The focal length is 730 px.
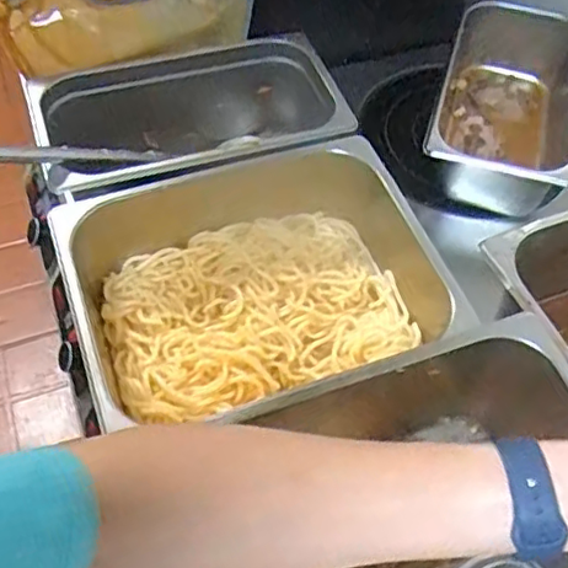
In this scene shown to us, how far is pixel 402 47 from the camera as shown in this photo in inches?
40.26

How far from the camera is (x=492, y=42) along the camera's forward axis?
101.1cm

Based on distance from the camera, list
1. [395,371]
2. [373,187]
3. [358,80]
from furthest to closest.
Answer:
[358,80]
[373,187]
[395,371]

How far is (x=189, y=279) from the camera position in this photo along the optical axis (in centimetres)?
73.1

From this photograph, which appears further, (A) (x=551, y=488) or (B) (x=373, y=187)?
(B) (x=373, y=187)

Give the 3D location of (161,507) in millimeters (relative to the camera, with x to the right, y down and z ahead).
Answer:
(-60, 110, 359)

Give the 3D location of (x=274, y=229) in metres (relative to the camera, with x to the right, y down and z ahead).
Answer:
(-0.010, -0.058, 0.766)

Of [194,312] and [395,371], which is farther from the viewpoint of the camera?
[194,312]

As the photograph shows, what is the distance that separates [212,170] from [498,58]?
0.537 m

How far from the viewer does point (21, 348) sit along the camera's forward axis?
1.806m

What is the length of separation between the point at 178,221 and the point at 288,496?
1.429 feet

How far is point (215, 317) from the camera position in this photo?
0.707 metres

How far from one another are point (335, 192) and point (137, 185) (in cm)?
20.8

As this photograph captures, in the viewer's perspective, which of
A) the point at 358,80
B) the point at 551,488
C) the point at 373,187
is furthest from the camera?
the point at 358,80

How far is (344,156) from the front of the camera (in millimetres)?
733

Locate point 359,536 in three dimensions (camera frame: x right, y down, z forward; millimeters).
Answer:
(38, 127, 366)

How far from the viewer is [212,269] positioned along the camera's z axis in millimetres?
741

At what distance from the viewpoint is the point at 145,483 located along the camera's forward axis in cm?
36.0

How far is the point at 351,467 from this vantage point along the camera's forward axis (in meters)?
0.367

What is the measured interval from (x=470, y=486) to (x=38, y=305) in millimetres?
1659

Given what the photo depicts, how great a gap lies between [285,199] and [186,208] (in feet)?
0.342

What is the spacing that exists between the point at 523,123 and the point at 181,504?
0.794 meters

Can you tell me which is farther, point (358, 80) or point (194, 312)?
point (358, 80)
